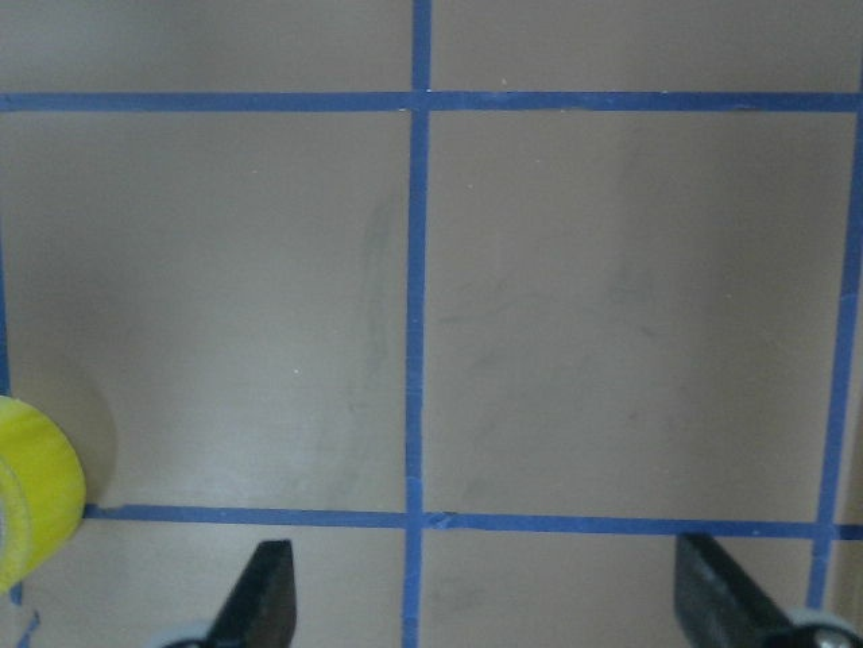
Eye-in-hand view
Question: Should the end effector go left or right so it's aligned with the tape?
Answer: left

Question: what is distance of the tape to the camera
In m, please. Roughly is fine.
Answer: 0.34

